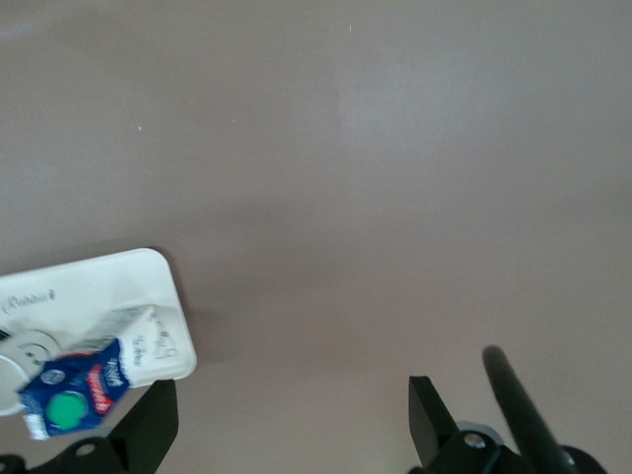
What depth would a depth sensor at the camera report for pixel <159, 145> in millimetres? No need to be exact. Format: JSON

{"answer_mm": 570}

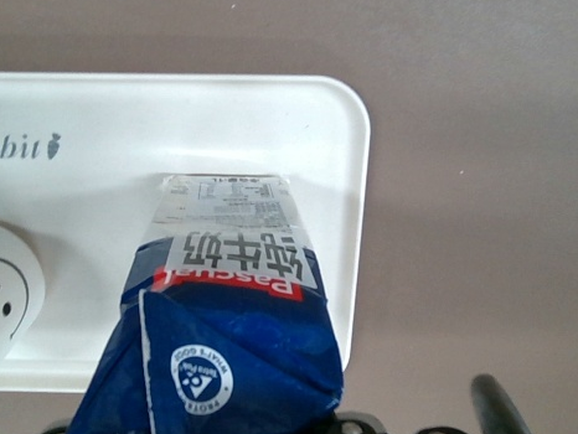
What depth would a depth sensor at the camera report for pixel <342, 107> in millimetres? No need to be exact. Format: JSON

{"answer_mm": 292}

